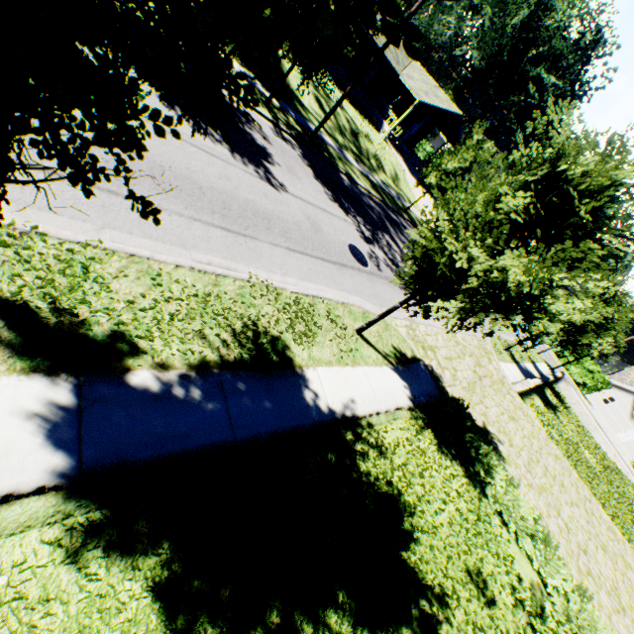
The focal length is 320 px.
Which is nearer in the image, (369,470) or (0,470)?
(0,470)

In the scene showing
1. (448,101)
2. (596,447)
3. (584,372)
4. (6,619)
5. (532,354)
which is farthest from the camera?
(584,372)

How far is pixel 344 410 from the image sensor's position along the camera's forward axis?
644 centimetres

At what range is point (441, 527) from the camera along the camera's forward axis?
629 cm

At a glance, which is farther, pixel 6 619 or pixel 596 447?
pixel 596 447

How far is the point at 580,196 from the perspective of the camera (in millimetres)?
5375

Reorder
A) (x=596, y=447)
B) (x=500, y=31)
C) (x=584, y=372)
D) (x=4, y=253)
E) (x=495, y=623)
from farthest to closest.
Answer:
(x=500, y=31) > (x=584, y=372) > (x=596, y=447) > (x=495, y=623) > (x=4, y=253)

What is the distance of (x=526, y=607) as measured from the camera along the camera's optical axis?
638cm

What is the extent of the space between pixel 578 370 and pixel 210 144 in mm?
52068

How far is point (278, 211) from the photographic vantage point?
9266mm

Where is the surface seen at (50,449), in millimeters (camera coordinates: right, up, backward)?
(-2589, -1283, -3074)

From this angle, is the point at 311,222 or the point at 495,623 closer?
the point at 495,623

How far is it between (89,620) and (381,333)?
8.14 metres

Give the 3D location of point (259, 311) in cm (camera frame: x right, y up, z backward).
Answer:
(-113, 11, -618)

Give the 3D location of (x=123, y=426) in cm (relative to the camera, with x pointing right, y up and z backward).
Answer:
(-220, -124, -360)

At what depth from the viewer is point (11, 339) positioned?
3307 millimetres

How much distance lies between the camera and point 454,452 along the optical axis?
8.76 metres

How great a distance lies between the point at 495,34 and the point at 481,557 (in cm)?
8729

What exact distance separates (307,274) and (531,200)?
5072 mm

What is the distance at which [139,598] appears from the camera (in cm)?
293

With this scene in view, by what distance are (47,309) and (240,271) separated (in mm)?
3442

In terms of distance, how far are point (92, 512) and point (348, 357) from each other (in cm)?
544

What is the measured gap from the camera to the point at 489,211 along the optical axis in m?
5.26
